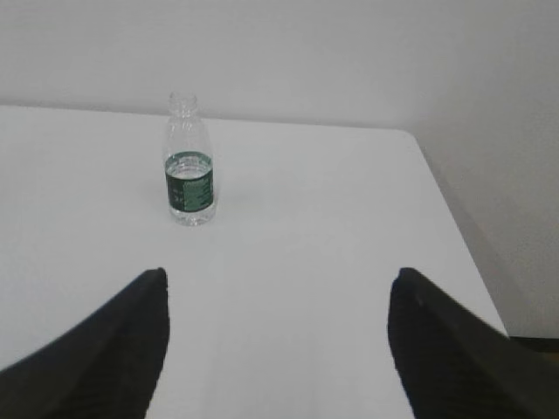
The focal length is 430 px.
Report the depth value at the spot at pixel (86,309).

44.2 cm

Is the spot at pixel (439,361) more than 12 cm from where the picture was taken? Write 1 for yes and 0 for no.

0

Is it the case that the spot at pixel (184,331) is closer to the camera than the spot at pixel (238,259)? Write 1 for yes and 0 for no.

1

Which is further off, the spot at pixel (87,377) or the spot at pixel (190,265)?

the spot at pixel (190,265)

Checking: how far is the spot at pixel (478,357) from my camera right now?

7.6 cm

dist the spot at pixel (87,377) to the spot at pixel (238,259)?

44.4 cm

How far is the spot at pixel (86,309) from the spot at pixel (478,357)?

44.4 cm

